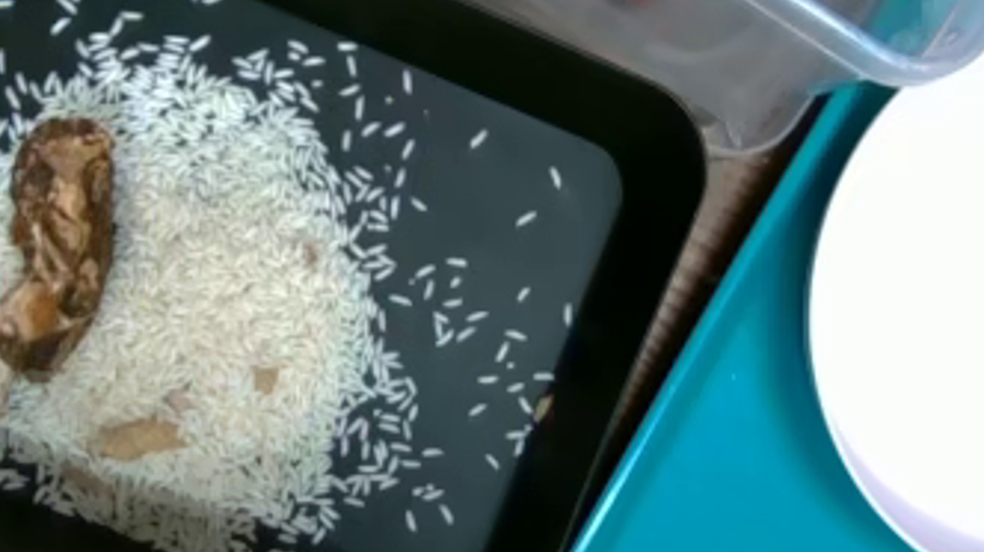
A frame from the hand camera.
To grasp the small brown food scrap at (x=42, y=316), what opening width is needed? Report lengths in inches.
The small brown food scrap at (x=42, y=316) is roughly 1.1 inches across.
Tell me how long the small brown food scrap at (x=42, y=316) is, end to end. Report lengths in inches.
The longest measurement of the small brown food scrap at (x=42, y=316) is around 2.9 inches.
